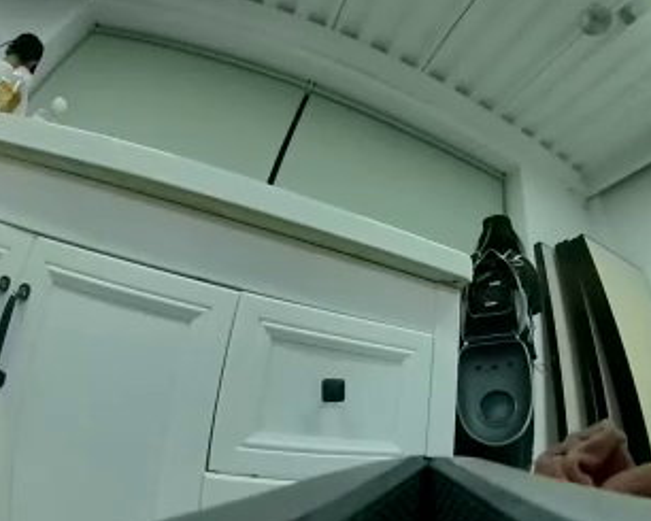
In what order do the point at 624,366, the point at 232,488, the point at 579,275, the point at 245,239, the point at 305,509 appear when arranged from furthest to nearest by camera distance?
the point at 579,275 > the point at 624,366 > the point at 245,239 > the point at 232,488 > the point at 305,509

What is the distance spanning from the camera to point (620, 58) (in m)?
1.410

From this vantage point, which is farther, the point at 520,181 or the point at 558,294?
the point at 520,181

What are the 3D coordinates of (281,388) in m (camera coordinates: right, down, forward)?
(-0.061, 0.163, 0.405)

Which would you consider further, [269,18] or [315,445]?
[269,18]

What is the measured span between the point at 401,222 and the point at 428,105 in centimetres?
93.0

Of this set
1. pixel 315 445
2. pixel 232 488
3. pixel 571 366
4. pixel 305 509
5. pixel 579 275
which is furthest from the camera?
pixel 579 275

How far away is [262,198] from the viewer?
0.453 m

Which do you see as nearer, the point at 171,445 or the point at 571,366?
the point at 171,445

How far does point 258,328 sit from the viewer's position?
421 millimetres

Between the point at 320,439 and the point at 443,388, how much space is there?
0.674 ft

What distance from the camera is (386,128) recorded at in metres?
2.317

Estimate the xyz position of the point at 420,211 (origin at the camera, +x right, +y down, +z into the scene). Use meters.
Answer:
(0.623, -0.341, 2.094)

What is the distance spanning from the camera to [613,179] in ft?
6.811

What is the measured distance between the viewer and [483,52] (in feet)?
6.177

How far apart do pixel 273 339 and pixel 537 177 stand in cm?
264.2

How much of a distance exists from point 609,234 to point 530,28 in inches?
73.09

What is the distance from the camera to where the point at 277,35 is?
2.062 metres

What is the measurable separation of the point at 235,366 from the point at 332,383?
0.125 metres

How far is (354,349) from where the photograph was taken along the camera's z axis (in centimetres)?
44.2

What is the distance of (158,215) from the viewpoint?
0.444 m

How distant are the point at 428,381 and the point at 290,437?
0.716 feet

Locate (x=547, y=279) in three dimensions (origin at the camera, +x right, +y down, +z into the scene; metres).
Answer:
(1.370, 0.097, 1.674)
